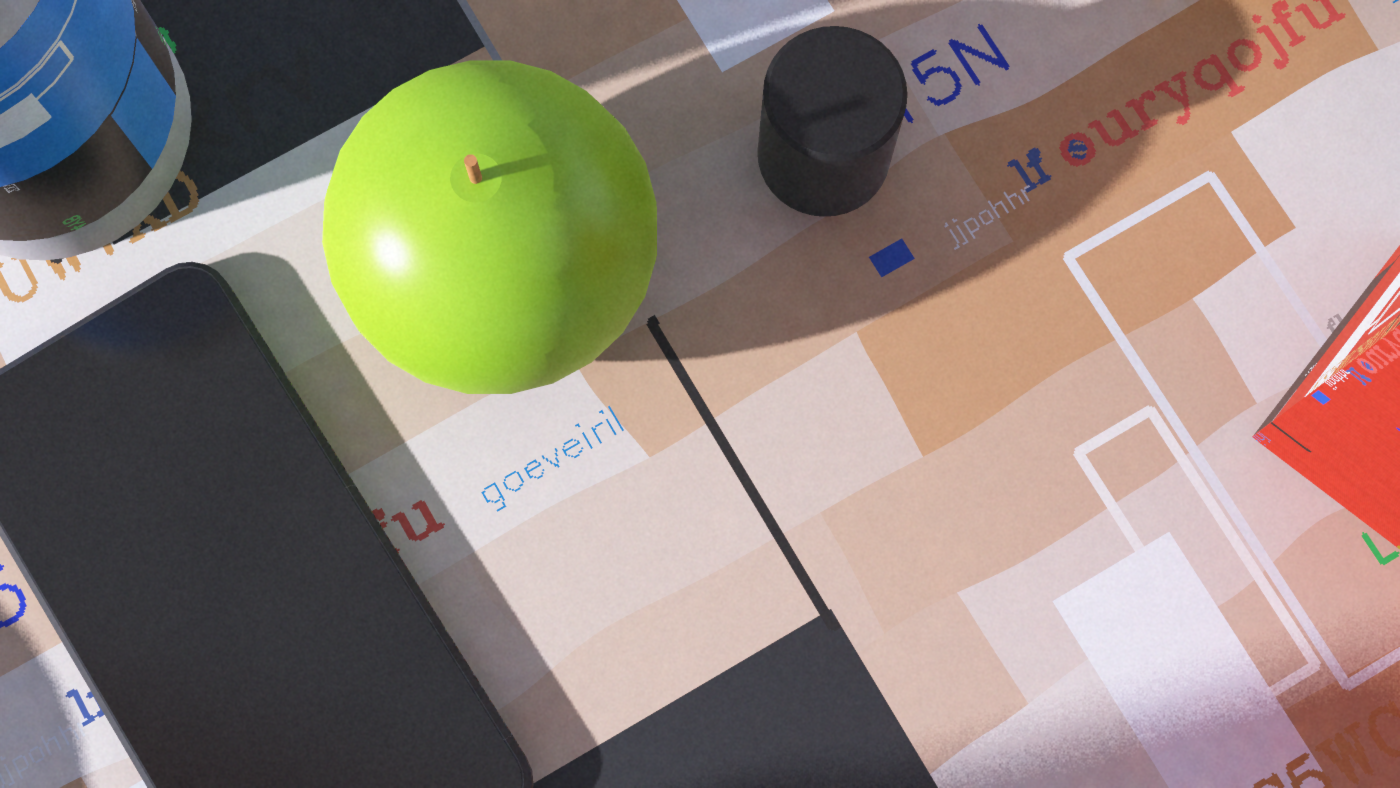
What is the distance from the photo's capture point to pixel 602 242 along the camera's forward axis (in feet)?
1.331

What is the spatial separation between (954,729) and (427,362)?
0.458 feet

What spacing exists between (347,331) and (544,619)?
3.16 inches

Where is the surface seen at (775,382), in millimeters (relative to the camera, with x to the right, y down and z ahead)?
(17, -3, 457)

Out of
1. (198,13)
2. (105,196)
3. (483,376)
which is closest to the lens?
(483,376)

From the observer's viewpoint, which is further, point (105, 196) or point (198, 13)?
point (198, 13)

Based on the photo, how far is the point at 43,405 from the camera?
1.464 feet

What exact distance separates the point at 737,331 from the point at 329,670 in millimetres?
118

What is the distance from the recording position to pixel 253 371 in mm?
448

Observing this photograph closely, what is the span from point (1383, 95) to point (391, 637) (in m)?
0.262

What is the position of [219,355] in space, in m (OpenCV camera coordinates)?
(-0.107, -0.009, 0.449)

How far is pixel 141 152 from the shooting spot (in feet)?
1.450

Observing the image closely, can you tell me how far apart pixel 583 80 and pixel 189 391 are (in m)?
0.116

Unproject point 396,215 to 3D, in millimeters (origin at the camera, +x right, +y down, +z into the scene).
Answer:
(-60, -36, 400)

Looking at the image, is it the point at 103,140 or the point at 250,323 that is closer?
the point at 103,140

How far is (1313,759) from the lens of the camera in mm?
438

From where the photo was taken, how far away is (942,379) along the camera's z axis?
457 mm

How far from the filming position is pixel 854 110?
42.9 cm

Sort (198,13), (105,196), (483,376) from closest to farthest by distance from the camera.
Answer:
(483,376), (105,196), (198,13)

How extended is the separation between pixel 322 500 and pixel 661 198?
0.342 feet

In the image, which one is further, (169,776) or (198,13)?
(198,13)

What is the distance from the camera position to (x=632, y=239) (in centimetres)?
41.3

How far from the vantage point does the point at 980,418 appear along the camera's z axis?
45.5 cm
